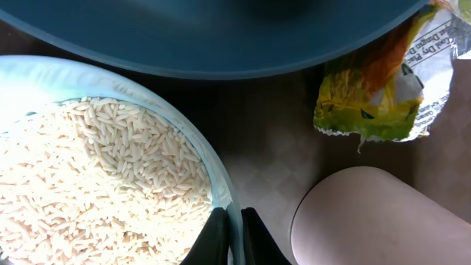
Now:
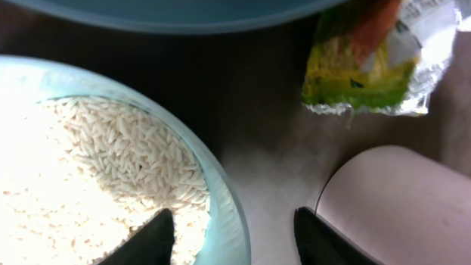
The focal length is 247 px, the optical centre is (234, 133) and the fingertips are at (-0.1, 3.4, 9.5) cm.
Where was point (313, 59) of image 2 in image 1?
[325, 88]
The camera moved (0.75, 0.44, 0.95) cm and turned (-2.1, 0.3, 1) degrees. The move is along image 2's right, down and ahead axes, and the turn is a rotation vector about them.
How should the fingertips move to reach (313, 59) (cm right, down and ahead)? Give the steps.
Same point in image 1: (325, 88)
Lens distortion: small
Corrected for the turn = (325, 88) rotated by (2.1, -0.3, -1) degrees = (323, 77)
Disparity in y = 77 - 59 = 18 px
Pixels from centre = 77 - 133 = -56 px
Depth = (focal length × move down - pixels from centre × move ahead) / disparity = (247 × 0.44 - (-56) × 0.95) / 18 = (108.68 - (-53.2)) / 18 = 161.88 / 18 = 9.0 cm
Right of the camera = (x - centre x) × depth / focal length = (313 - 234) × 9.0 / 247 = 2.9 cm
Down from the camera = (y - centre y) × depth / focal length = (59 - 133) × 9.0 / 247 = -2.7 cm
Offset = (right, down, depth) - fingertips = (2.9, -2.7, 9.0) - (-0.1, 3.4, 9.5) = (3.0, -6.1, -0.5) cm
Between the fingers? no
